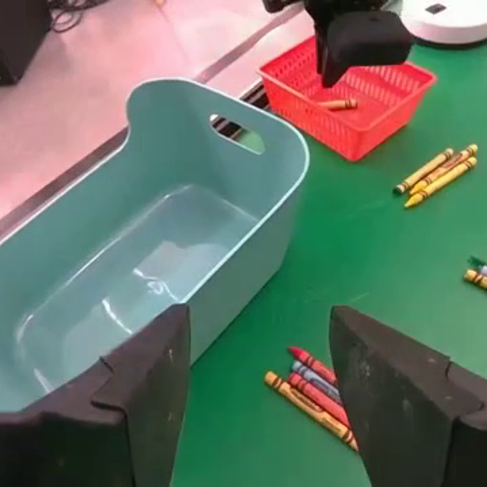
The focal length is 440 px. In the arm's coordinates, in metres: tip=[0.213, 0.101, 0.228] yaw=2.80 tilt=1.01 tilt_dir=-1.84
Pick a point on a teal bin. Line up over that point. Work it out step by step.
Teal bin: pixel (161, 234)
Going straight down, the gripper lands at: (277, 485)
Offset right in the image ≈ -0.095 m
Offset up in the image ≈ 0.219 m
Image right, in the arm's axes = (cos(yaw), sin(yaw)) = (cos(2.80), sin(2.80)) = (-0.942, 0.335)
Image up, in the arm's axes = (-sin(yaw), cos(yaw)) = (-0.335, -0.942)
Move = offset right · image right + offset up · image up = -0.095 · (-0.942, 0.335) + 0.219 · (-0.335, -0.942) = (0.016, -0.238) m
Target = tip + move = (0.213, 0.101) + (0.016, -0.238) = (0.229, -0.137) m
Distance to move = √(0.016² + (-0.238)²) = 0.239 m
Already lined up (within 0.02 m)? 0.239 ≥ 0.02, so no
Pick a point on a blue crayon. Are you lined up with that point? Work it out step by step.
Blue crayon: pixel (300, 369)
Going straight down, the gripper lands at: (277, 485)
Offset right in the image ≈ 0.025 m
Offset up in the image ≈ 0.077 m
Image right, in the arm's axes = (cos(yaw), sin(yaw)) = (cos(2.80), sin(2.80)) = (-0.942, 0.335)
Image up, in the arm's axes = (-sin(yaw), cos(yaw)) = (-0.335, -0.942)
Move = offset right · image right + offset up · image up = 0.025 · (-0.942, 0.335) + 0.077 · (-0.335, -0.942) = (-0.049, -0.064) m
Target = tip + move = (0.213, 0.101) + (-0.049, -0.064) = (0.164, 0.037) m
Distance to move = √((-0.049)² + (-0.064)²) = 0.081 m
Lined up (within 0.02 m)? 0.081 ≥ 0.02, so no
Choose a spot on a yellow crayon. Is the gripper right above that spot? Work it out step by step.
Yellow crayon: pixel (276, 383)
Going straight down, the gripper lands at: (277, 485)
Offset right in the image ≈ 0.006 m
Offset up in the image ≈ 0.068 m
Image right, in the arm's axes = (cos(yaw), sin(yaw)) = (cos(2.80), sin(2.80)) = (-0.942, 0.335)
Image up, in the arm's axes = (-sin(yaw), cos(yaw)) = (-0.335, -0.942)
Move = offset right · image right + offset up · image up = 0.006 · (-0.942, 0.335) + 0.068 · (-0.335, -0.942) = (-0.028, -0.062) m
Target = tip + move = (0.213, 0.101) + (-0.028, -0.062) = (0.185, 0.039) m
Distance to move = √((-0.028)² + (-0.062)²) = 0.068 m
Lined up (within 0.02 m)? 0.068 ≥ 0.02, so no
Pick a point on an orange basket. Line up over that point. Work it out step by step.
Orange basket: pixel (387, 88)
Going straight down, the gripper lands at: (277, 485)
Offset right in the image ≈ 0.151 m
Offset up in the image ≈ 0.376 m
Image right, in the arm's axes = (cos(yaw), sin(yaw)) = (cos(2.80), sin(2.80)) = (-0.942, 0.335)
Image up, in the arm's axes = (-sin(yaw), cos(yaw)) = (-0.335, -0.942)
Move = offset right · image right + offset up · image up = 0.151 · (-0.942, 0.335) + 0.376 · (-0.335, -0.942) = (-0.268, -0.304) m
Target = tip + move = (0.213, 0.101) + (-0.268, -0.304) = (-0.055, -0.203) m
Distance to move = √((-0.268)² + (-0.304)²) = 0.405 m
Already lined up (within 0.02 m)? 0.405 ≥ 0.02, so no
